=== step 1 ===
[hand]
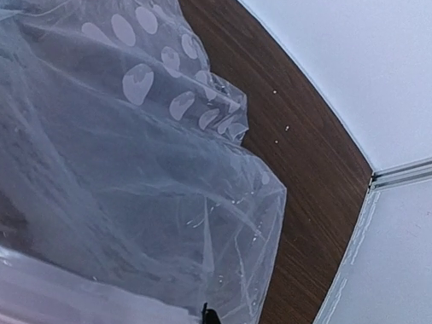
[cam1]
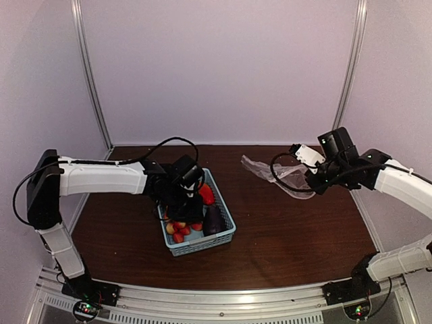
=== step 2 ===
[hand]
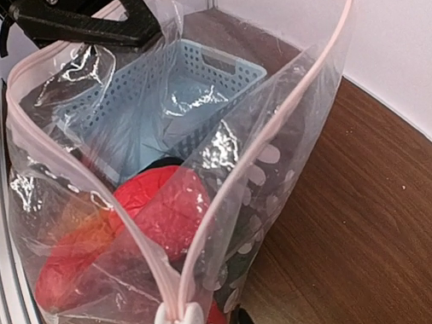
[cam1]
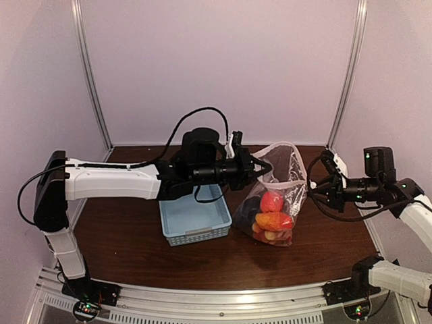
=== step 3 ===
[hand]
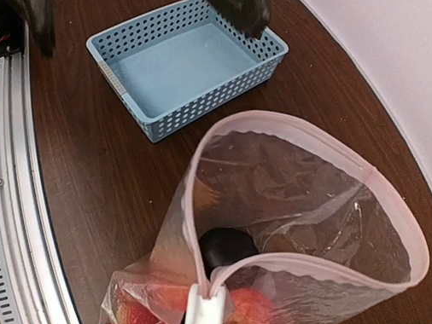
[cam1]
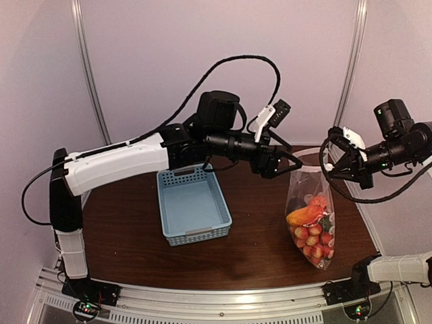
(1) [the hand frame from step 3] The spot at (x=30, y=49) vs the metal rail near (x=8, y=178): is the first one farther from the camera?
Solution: Yes.
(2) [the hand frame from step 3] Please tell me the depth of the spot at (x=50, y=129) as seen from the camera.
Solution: 0.434 m.
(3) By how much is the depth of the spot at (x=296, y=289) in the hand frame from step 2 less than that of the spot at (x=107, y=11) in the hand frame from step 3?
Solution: 0.266 m.
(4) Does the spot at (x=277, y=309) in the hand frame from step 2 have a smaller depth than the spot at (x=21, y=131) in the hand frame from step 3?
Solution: Yes.
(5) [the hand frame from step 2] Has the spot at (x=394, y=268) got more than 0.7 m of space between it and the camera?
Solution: No.
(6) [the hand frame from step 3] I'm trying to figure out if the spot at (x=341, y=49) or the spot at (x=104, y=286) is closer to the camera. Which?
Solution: The spot at (x=104, y=286).
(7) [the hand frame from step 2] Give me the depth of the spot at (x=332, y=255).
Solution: 0.333 m.
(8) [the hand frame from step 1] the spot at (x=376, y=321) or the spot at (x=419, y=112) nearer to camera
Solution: The spot at (x=376, y=321).
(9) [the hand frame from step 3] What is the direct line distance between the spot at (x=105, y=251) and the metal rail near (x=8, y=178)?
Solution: 0.208 m.
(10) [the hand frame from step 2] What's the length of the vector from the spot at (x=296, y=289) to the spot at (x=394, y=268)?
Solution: 0.141 m.
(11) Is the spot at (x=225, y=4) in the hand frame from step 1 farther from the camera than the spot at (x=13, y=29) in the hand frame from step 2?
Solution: No.
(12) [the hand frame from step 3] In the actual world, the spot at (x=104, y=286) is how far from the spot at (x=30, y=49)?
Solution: 0.503 m.
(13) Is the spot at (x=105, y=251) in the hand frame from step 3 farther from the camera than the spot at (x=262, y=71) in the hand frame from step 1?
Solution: No.
